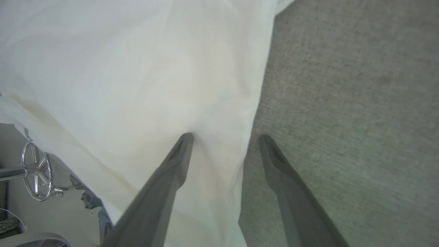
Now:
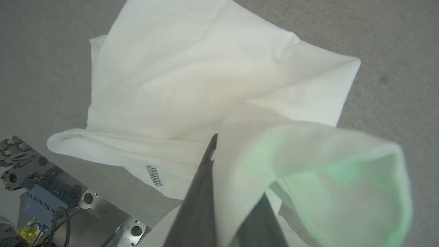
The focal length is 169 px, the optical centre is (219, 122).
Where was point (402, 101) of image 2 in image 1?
out of view
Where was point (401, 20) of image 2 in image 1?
out of view
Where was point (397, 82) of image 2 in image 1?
out of view
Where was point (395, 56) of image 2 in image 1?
out of view
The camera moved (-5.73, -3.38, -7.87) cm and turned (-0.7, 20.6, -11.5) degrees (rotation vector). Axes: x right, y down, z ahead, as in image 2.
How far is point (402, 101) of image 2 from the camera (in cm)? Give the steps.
In image 1: out of view, so can't triangulate
Depth ≈ 16.9 cm
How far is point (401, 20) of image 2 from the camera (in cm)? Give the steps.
In image 1: out of view, so can't triangulate
Depth ≈ 16.8 cm
